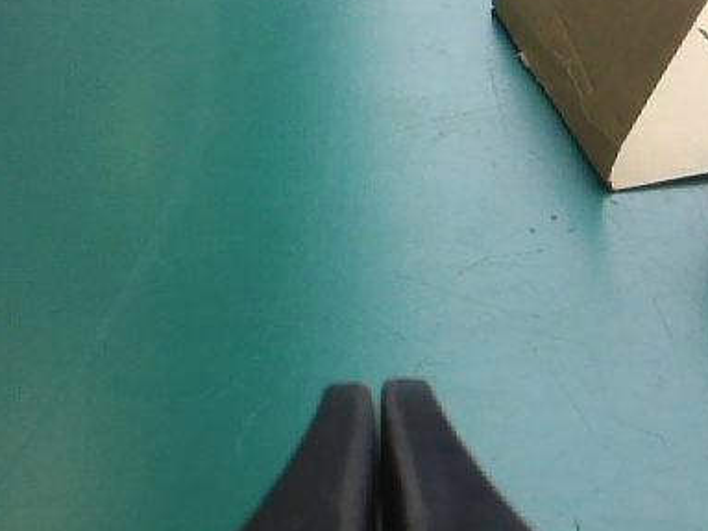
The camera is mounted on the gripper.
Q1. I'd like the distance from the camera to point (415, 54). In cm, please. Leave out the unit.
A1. 50.7

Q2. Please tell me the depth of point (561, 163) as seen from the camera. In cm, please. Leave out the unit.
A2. 43.5

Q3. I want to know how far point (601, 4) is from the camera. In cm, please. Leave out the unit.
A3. 43.0

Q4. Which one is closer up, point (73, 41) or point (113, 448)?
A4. point (113, 448)

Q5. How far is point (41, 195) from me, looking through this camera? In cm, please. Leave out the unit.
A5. 42.8

